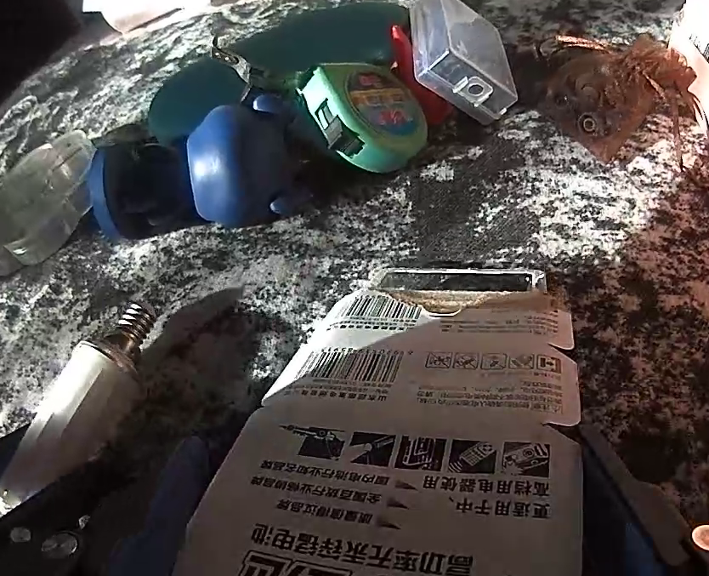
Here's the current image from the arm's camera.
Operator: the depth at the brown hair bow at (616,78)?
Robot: Around 212 mm.
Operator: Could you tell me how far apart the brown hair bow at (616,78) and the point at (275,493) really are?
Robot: About 229 mm, straight-line.
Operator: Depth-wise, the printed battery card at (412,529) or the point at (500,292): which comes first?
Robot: The printed battery card at (412,529) is closer.
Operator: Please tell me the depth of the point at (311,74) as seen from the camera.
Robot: Depth: 220 mm.
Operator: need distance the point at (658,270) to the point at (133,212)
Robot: Somewhere around 232 mm.
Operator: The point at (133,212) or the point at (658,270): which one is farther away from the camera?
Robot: The point at (133,212) is the more distant one.
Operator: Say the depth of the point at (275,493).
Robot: 103 mm, roughly.
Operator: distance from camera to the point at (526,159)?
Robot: Approximately 224 mm.
